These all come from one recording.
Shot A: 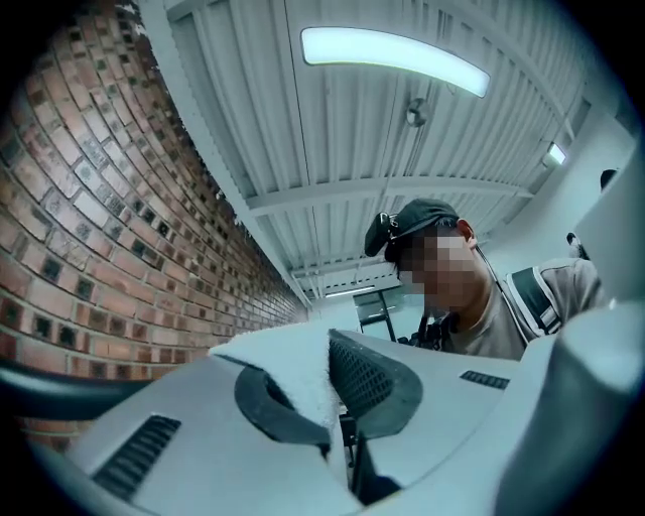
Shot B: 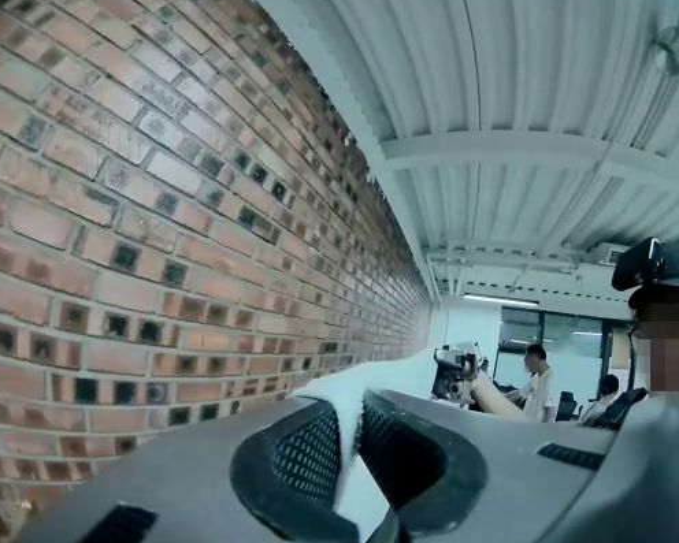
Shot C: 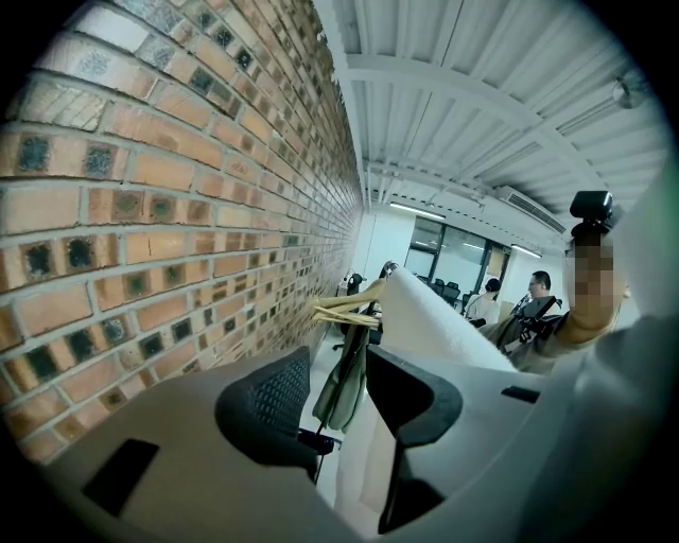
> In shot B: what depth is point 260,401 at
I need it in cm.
Around 52 centimetres
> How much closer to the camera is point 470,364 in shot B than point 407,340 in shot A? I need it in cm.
286 centimetres
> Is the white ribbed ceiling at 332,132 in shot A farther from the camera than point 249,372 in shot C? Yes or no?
Yes
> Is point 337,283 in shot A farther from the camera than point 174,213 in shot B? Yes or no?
Yes
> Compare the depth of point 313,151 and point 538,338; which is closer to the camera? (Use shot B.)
Point 313,151
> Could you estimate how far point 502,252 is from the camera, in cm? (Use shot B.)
Around 215 centimetres
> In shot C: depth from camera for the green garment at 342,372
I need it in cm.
Around 81 centimetres
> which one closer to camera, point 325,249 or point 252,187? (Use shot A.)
Point 252,187
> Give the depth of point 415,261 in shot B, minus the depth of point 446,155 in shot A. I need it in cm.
89 centimetres
